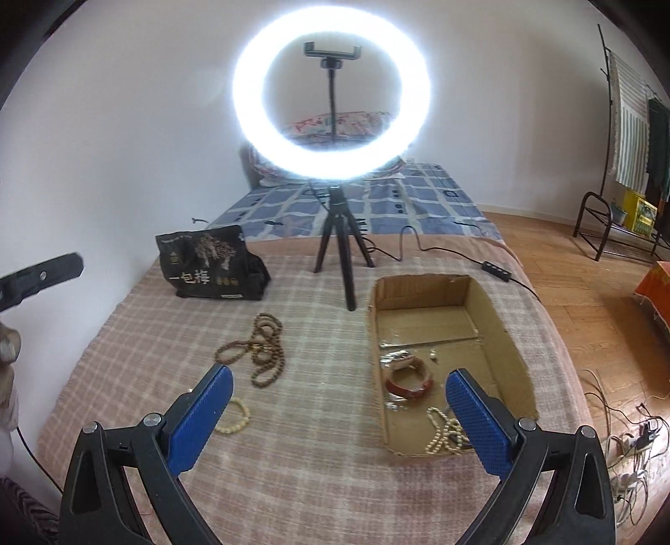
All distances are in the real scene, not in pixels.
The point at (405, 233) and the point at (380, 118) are 65 cm apart.
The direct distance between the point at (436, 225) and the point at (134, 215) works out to 87 cm.
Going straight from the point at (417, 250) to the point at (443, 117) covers 126 cm.
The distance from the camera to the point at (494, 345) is 30 cm.
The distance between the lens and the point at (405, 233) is 64 cm.
